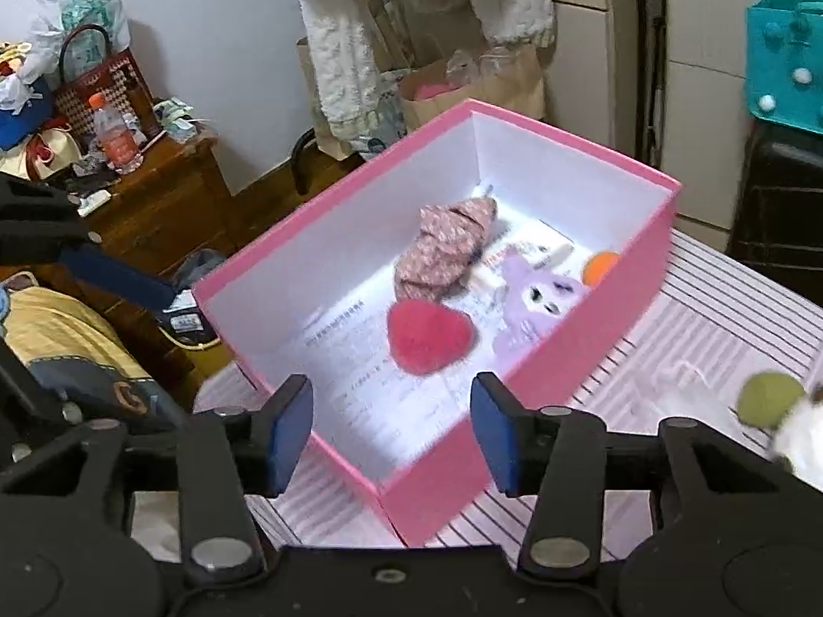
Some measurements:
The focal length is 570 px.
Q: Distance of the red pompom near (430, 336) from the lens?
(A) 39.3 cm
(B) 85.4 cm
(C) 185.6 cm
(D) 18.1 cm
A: A
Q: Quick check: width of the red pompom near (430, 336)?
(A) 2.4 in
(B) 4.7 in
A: A
